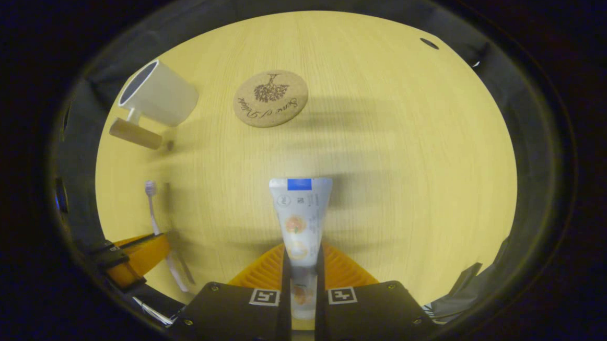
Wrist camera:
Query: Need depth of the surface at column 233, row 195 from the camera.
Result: Approx. 186 mm.
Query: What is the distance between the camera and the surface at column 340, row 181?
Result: Approx. 183 mm.
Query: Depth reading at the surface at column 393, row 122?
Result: Approx. 193 mm.
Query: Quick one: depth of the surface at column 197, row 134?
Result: Approx. 204 mm.
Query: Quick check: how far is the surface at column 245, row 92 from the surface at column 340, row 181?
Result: Approx. 187 mm.
